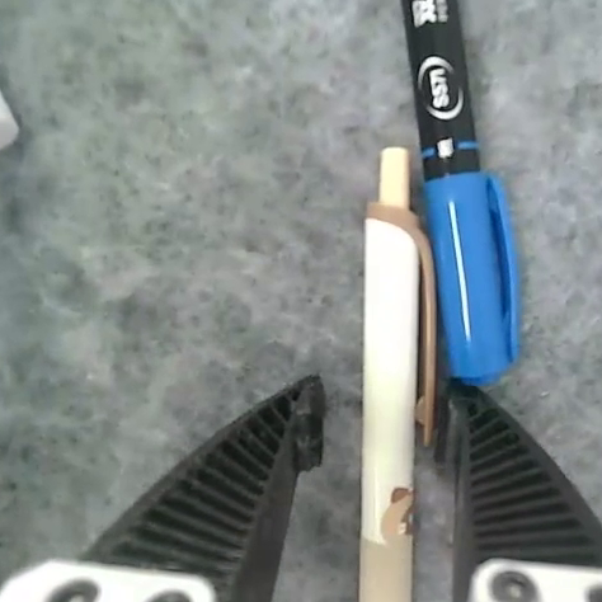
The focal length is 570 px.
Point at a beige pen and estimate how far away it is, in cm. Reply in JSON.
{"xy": [385, 281], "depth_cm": 13.5}
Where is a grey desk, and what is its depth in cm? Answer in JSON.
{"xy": [142, 281], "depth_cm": 14.9}
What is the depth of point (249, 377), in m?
0.150
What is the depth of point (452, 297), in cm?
13.3
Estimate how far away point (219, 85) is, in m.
0.144
